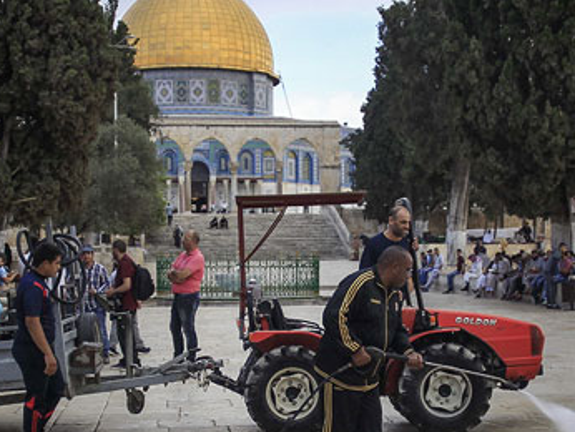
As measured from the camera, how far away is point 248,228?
46531 mm

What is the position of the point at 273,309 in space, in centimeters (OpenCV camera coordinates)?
(-11, 71, 762)

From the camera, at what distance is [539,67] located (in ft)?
70.7

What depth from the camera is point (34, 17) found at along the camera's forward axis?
20221 millimetres

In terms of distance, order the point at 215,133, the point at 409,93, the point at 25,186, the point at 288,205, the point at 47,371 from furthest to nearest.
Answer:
1. the point at 215,133
2. the point at 409,93
3. the point at 25,186
4. the point at 288,205
5. the point at 47,371

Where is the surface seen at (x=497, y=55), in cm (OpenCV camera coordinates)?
(470, -359, 2265)

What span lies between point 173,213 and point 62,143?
122ft

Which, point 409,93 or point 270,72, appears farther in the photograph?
point 270,72

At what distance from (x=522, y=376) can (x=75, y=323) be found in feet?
11.1

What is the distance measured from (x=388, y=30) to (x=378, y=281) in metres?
26.0

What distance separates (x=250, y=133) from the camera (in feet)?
213

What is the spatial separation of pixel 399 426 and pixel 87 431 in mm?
2420

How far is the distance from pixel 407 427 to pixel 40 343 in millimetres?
2961

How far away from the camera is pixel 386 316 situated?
226 inches

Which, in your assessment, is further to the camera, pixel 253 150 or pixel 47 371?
pixel 253 150

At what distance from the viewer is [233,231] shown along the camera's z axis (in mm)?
45939

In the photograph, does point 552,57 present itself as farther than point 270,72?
No

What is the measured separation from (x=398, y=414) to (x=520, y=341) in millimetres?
1357

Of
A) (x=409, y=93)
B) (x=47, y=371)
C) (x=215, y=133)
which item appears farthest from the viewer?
(x=215, y=133)

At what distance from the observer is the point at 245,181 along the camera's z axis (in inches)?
2566

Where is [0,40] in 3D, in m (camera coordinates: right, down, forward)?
(-5.85, -3.58, 20.19)

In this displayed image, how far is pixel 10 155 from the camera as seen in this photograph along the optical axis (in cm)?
2072

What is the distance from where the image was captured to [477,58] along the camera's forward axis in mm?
22130
